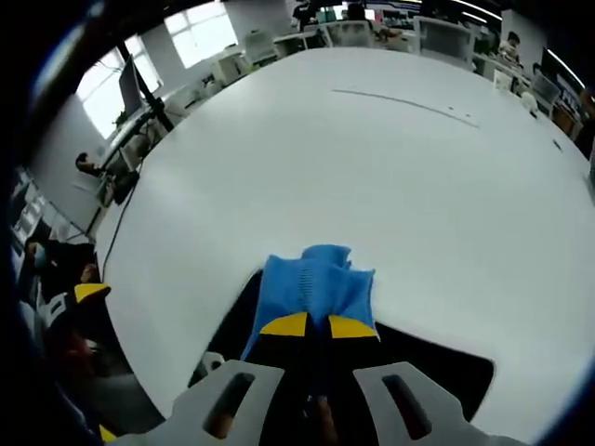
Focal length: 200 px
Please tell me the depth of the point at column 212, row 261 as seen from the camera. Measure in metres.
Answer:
0.177
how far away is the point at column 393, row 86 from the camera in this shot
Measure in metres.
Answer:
0.302
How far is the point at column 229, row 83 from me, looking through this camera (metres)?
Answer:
3.206
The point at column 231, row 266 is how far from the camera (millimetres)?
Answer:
170
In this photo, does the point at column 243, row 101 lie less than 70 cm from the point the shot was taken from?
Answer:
yep
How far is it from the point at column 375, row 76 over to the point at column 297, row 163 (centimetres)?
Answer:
35.1
